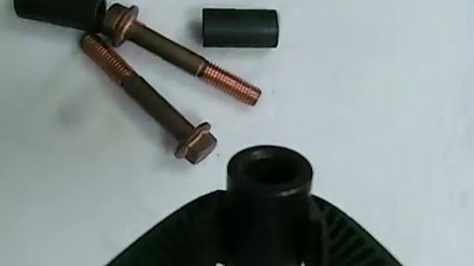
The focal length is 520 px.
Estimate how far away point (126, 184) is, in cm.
22.1
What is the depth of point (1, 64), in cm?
22.2
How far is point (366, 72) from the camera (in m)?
0.250
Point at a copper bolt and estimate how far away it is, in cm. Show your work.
Position in the image: (123, 26)
Opposite edges: (105, 13), (225, 92)
Size in the image = sqrt((225 - 105)^2 + (92 - 13)^2) = 144 px
Real size: about 6.0 cm
Depth = focal length * real size / size in the image = 520 * 6.0 / 144 = 21.7 cm
